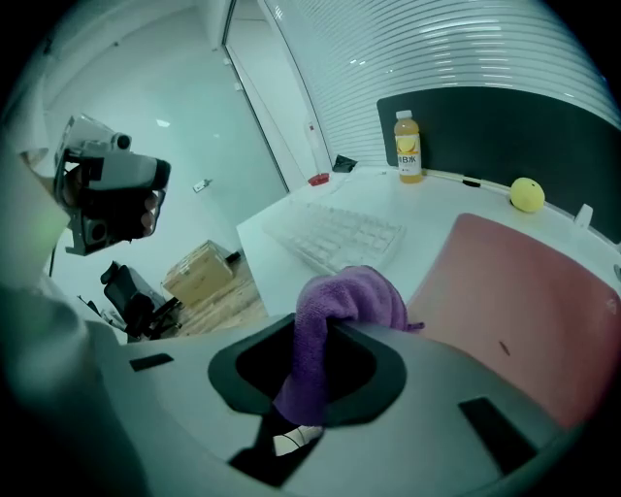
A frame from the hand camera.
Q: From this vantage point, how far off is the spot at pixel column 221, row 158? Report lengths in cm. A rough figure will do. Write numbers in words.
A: one hundred twenty-three centimetres
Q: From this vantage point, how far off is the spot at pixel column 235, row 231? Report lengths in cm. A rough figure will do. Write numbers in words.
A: one hundred sixty-four centimetres
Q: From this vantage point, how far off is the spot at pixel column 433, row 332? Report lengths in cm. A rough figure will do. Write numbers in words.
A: eleven centimetres
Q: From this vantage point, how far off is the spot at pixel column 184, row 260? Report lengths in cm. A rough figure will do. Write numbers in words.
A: one hundred forty-one centimetres
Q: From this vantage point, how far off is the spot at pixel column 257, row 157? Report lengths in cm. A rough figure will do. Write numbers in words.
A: one hundred thirty-six centimetres
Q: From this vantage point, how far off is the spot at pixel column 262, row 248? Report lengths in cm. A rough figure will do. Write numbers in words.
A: thirty-six centimetres
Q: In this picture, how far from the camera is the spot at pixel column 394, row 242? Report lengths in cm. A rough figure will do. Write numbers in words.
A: nineteen centimetres
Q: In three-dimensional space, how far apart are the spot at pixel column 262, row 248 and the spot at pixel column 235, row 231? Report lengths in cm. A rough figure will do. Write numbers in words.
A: one hundred fifty-one centimetres
